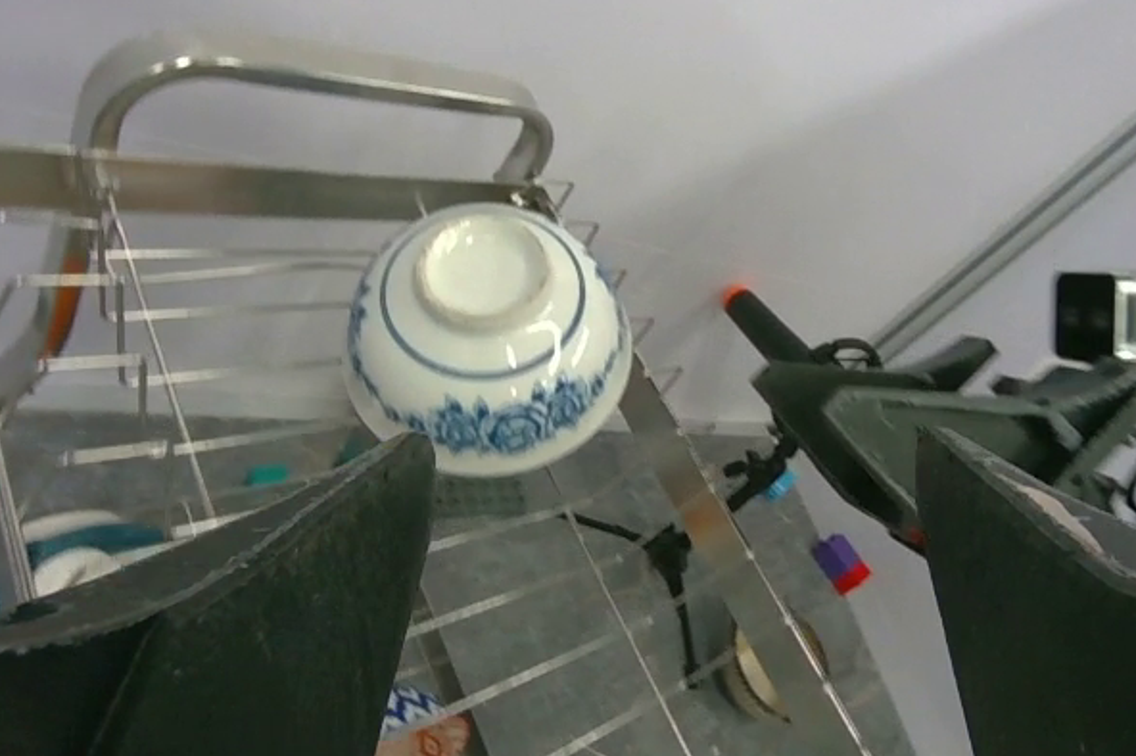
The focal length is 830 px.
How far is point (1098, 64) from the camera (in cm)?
70.6
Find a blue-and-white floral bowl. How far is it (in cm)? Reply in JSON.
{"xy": [486, 323], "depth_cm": 29.4}
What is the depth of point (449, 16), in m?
0.480
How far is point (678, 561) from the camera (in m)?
0.785
